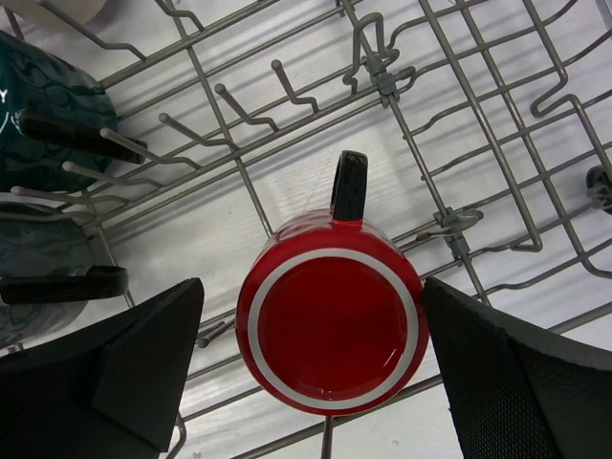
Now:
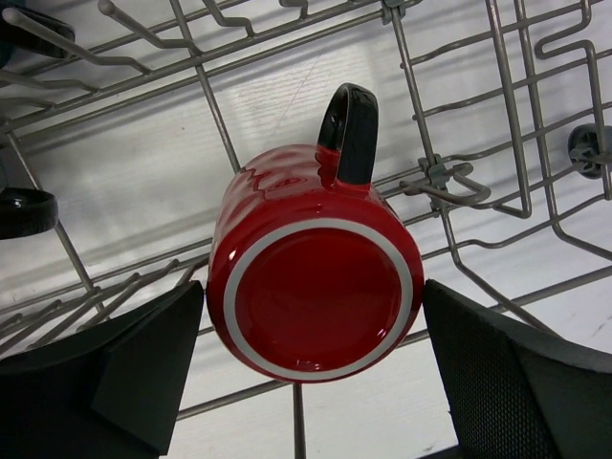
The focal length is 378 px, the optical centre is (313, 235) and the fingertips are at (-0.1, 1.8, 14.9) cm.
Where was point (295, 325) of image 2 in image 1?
[312, 349]
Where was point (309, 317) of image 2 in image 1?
[324, 341]
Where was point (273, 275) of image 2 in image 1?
[289, 301]
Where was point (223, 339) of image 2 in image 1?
[250, 368]
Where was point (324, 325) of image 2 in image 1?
[338, 348]
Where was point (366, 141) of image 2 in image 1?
[355, 186]
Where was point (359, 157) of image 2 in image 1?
[350, 199]
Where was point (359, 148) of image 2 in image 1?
[349, 192]
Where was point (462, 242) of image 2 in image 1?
[490, 288]
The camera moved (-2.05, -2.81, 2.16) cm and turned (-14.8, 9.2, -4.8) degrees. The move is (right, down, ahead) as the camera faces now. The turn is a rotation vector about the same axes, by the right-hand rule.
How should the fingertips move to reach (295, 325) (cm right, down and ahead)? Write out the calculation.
Same point in image 1: (312, 349)
Lens distortion: small
With the camera's turn undone = (312, 349) rotated by (14.8, -9.2, 4.8) degrees = (247, 246)
Parallax in y = 246 − 325 = -79 px
Pixels from centre = 246 − 235 = 11 px
Depth = (focal length × move down − pixels from centre × move ahead) ÷ parallax = (378 × (-2.81) − 11 × 2.16) ÷ (-79) = (-1062.18 − 23.76) ÷ (-79) = -1085.94 ÷ (-79) = 13.7 cm
Right of the camera = (x − centre x) × depth ÷ focal length = (295 − 313) × 13.7 ÷ 378 = -0.7 cm
Down from the camera = (y − centre y) × depth ÷ focal length = (325 − 235) × 13.7 ÷ 378 = 3.3 cm
From the fingertips = (right, down, depth) − fingertips = (-0.7, 3.3, 13.7) − (-0.1, 1.8, 14.9) = (-0.6, 1.5, -1.2) cm
Between the fingers? yes
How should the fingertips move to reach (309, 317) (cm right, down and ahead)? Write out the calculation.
Same point in image 1: (324, 341)
Lens distortion: small
With the camera's turn undone = (324, 341) rotated by (14.8, -9.2, 4.8) degrees = (259, 239)
Parallax in y = 239 − 317 = -78 px
Pixels from centre = 239 − 235 = 4 px
Depth = (focal length × move down − pixels from centre × move ahead) ÷ parallax = (378 × (-2.81) − 4 × 2.16) ÷ (-78) = (-1062.18 − 8.64) ÷ (-78) = -1070.82 ÷ (-78) = 13.7 cm
Right of the camera = (x − centre x) × depth ÷ focal length = (309 − 313) × 13.7 ÷ 378 = -0.1 cm
Down from the camera = (y − centre y) × depth ÷ focal length = (317 − 235) × 13.7 ÷ 378 = 3.0 cm
From the fingertips = (right, down, depth) − fingertips = (-0.1, 3.0, 13.7) − (-0.1, 1.8, 14.9) = (0.0, 1.2, -1.2) cm
Between the fingers? yes
